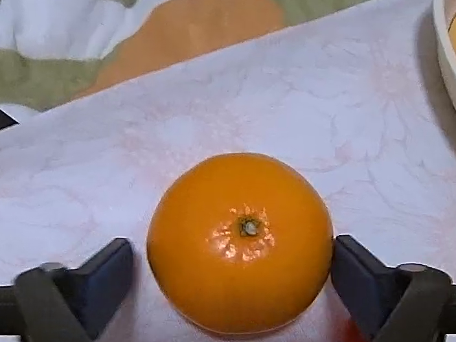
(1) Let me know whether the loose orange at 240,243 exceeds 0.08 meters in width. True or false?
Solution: False.
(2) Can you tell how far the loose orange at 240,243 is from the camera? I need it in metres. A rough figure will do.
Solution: About 0.13 meters.
